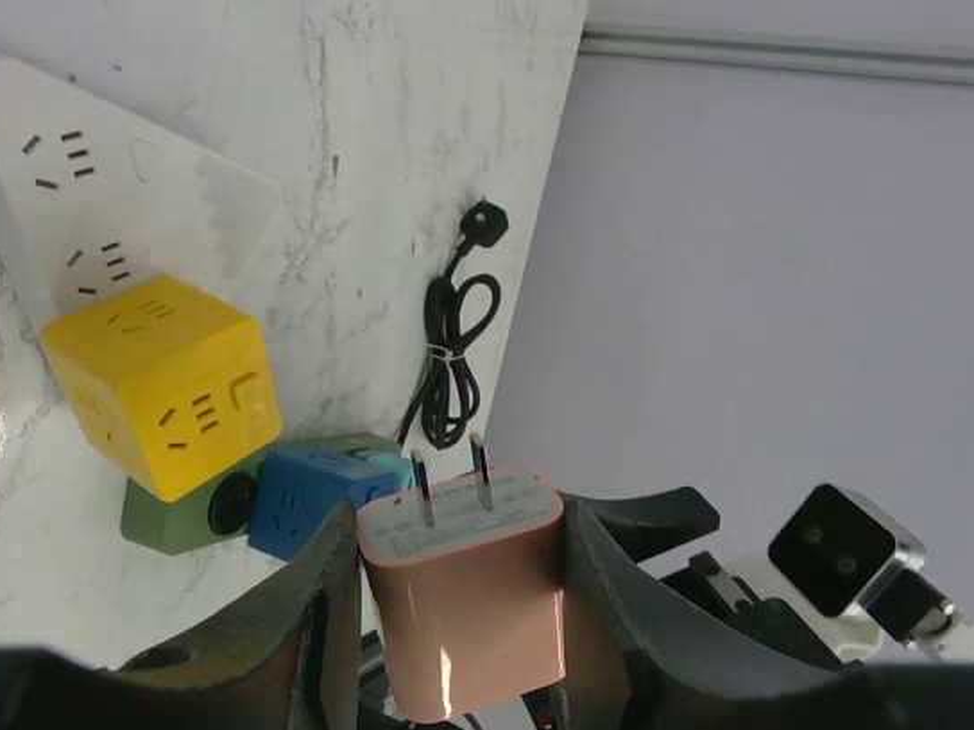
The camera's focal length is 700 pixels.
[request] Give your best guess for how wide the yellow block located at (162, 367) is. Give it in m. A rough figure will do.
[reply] The true width of the yellow block located at (162, 367) is 0.08 m.
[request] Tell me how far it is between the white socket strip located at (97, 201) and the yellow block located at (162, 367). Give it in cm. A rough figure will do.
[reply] Measured in 3D, the distance from the white socket strip located at (97, 201) to the yellow block located at (162, 367) is 7 cm.
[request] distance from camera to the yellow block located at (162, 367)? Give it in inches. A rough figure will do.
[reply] Relative to the camera, the yellow block located at (162, 367) sits at a depth of 10 in.
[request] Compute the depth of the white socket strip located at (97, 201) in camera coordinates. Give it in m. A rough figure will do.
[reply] From where the picture was taken, the white socket strip located at (97, 201) is about 0.26 m away.
